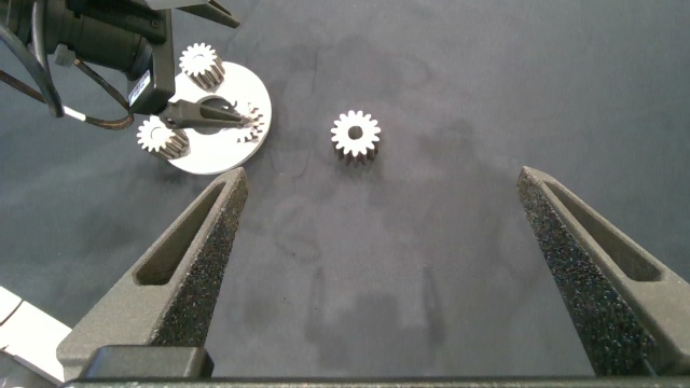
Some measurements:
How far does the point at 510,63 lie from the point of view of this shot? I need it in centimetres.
39.7
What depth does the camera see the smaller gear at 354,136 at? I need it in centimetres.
36.8
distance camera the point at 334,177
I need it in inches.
14.8
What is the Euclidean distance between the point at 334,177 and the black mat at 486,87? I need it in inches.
7.8
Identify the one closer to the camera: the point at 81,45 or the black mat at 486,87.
point at 81,45
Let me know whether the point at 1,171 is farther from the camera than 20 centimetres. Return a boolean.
true
